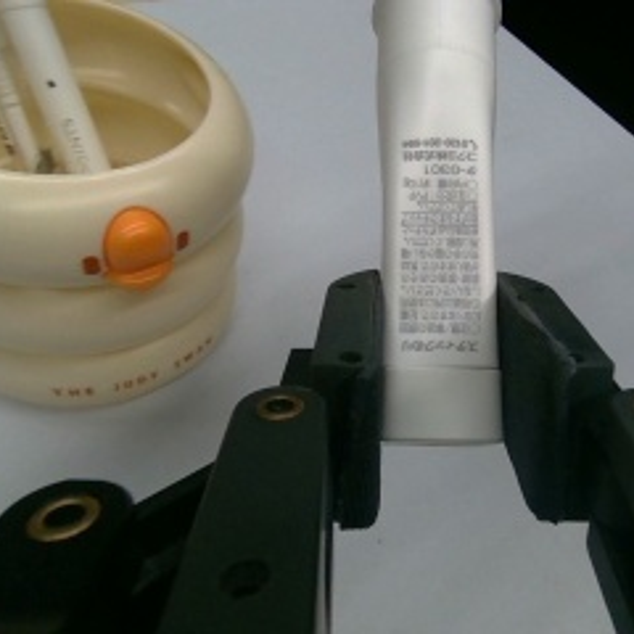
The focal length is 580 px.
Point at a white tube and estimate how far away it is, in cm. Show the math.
Position in the image: (442, 199)
Endpoints: (383, 222), (491, 221)
Apparent span = √((491 - 383)² + (222 - 221)²) = 108 px
Physical span ≈ 1.7 cm
Depth = focal length × physical span / apparent span = 580 × 1.7 / 108 = 9.1 cm
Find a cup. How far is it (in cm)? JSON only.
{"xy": [35, 199], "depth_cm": 12.6}
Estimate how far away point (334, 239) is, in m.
0.279
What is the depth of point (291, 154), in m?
0.306
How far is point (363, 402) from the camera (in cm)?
6.8
